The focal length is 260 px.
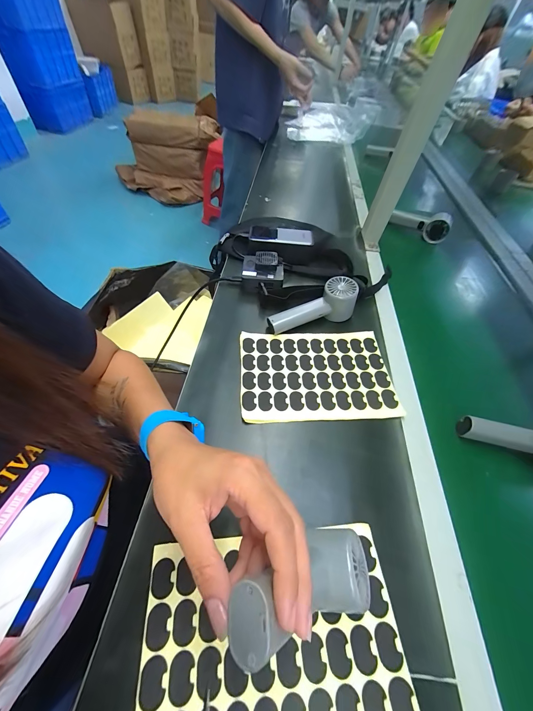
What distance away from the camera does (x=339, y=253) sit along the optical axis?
1.712ft

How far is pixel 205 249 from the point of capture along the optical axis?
82.70 inches

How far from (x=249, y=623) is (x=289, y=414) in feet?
0.761

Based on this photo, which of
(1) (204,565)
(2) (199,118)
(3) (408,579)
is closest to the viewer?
(1) (204,565)

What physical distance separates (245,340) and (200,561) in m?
0.308

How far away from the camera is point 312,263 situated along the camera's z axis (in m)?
0.547

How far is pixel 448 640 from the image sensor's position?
232 millimetres

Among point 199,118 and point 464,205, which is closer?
point 464,205

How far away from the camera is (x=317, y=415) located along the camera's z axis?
0.354 m

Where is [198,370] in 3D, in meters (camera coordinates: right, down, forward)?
(-0.100, 0.022, 0.385)

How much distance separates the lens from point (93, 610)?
0.973 feet

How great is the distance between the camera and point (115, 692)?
202mm

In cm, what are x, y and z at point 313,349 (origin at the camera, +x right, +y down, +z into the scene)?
(7.6, -0.9, 42.1)

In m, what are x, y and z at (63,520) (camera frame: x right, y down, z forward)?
(-0.144, 0.117, 0.186)

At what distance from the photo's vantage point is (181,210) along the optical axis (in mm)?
2193

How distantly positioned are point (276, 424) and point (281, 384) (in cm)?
5.9

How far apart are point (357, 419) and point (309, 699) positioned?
10.00 inches

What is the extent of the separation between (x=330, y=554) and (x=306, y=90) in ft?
4.337

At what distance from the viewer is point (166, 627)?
22.8 cm

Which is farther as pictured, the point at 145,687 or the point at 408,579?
the point at 408,579

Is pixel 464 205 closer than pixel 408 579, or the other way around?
pixel 408 579

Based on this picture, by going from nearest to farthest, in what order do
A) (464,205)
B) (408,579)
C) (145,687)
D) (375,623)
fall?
(145,687)
(375,623)
(408,579)
(464,205)

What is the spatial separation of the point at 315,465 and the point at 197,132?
253.7 centimetres
